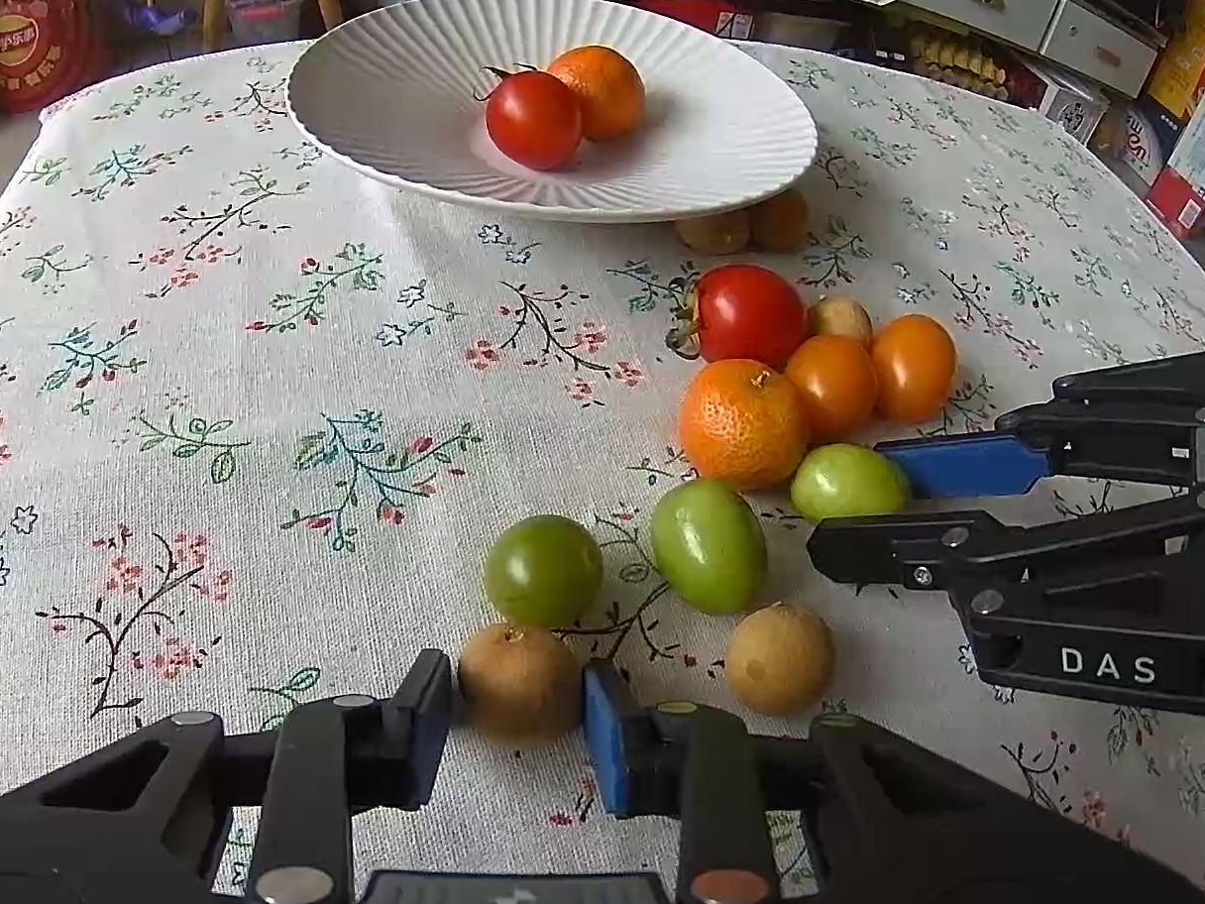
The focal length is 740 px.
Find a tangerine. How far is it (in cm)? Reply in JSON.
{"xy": [742, 416], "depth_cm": 18.2}
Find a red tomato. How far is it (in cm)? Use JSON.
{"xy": [533, 112], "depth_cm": 24.6}
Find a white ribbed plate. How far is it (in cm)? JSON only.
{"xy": [384, 89], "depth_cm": 26.9}
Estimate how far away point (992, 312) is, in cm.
26.8
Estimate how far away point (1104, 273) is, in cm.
30.7
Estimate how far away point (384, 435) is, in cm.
19.9
